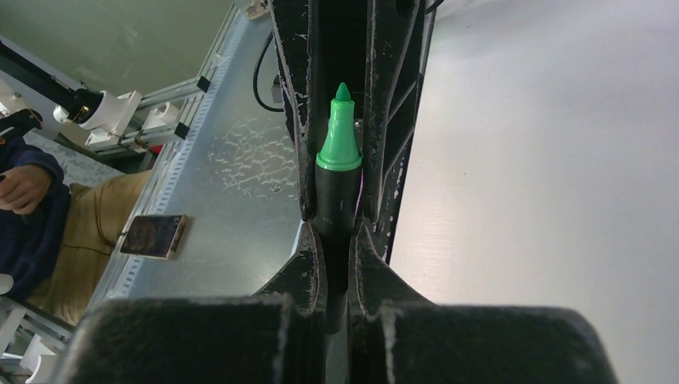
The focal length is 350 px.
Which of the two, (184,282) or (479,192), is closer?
(479,192)

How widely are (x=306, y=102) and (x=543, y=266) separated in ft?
0.85

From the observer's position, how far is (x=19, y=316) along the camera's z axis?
2.480ft

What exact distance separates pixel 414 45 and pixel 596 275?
238 millimetres

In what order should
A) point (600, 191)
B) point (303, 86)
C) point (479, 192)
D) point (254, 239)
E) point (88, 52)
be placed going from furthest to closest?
point (88, 52), point (254, 239), point (479, 192), point (600, 191), point (303, 86)

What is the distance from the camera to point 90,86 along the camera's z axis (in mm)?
1798

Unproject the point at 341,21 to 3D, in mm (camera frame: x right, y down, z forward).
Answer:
(0, -78, 156)

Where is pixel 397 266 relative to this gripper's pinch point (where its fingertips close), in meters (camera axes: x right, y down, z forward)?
(0.059, 0.059, 0.207)

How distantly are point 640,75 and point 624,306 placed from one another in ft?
0.69

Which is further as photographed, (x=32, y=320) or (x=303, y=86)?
(x=32, y=320)

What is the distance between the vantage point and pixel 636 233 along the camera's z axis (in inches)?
10.43

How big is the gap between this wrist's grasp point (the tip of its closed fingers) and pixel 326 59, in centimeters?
8.2

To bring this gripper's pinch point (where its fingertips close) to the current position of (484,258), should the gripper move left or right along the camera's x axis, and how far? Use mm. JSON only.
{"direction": "right", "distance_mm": 132}

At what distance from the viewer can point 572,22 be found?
372mm

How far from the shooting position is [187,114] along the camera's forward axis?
2.460 feet

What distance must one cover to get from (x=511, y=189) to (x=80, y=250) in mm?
1040

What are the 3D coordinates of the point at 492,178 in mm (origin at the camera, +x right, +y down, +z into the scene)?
(150, -13, 344)

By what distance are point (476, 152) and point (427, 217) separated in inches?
3.41

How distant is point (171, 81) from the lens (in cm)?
173.5

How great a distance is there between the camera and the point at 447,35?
46.0 centimetres

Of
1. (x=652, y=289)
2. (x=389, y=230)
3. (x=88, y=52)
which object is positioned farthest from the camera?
(x=88, y=52)

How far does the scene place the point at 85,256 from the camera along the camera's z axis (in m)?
0.90

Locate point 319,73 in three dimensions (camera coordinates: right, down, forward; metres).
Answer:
(-0.009, -0.046, 0.132)

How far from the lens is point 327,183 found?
117 millimetres

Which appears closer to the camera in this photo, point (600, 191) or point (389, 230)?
point (600, 191)

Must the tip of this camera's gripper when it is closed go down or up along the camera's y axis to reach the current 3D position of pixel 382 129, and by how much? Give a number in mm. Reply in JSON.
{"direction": "up", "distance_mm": 40}

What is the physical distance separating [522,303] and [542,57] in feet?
0.87
